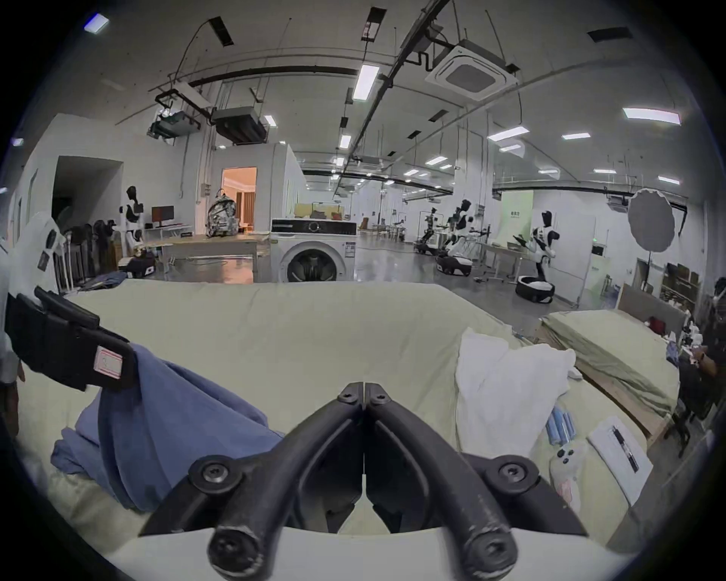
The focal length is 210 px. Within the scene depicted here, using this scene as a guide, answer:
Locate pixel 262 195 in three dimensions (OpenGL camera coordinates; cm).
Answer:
(-287.9, 272.9, -535.5)

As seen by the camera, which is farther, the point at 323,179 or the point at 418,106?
the point at 323,179

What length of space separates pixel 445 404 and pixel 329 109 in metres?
8.629

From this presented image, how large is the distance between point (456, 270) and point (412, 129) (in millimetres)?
6449

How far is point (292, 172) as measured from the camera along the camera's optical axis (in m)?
6.211

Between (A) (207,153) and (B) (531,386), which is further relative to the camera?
(A) (207,153)

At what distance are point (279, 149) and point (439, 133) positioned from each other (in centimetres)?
512.1

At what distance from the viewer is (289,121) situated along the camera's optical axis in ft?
19.361

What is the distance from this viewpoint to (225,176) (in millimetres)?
5075

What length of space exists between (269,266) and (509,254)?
445.8 cm

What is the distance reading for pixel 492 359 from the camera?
0.425m

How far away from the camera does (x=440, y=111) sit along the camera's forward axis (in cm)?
532.3

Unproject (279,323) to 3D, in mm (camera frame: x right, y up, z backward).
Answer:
(-226, -90, -551)

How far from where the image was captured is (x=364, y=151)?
720.1 centimetres

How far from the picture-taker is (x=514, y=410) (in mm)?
270

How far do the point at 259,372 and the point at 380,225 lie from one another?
7335mm

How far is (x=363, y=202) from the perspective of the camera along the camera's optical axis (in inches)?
285.74

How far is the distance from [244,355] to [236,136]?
6305mm

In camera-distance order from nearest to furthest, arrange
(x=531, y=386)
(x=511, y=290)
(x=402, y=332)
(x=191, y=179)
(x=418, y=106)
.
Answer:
(x=531, y=386)
(x=402, y=332)
(x=511, y=290)
(x=191, y=179)
(x=418, y=106)

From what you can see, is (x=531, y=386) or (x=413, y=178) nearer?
(x=531, y=386)

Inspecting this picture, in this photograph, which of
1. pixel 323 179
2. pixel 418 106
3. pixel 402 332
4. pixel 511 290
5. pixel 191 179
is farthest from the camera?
pixel 323 179

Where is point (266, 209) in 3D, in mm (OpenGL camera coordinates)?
(-2778, 2334, -5509)

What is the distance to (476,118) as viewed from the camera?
4737 mm
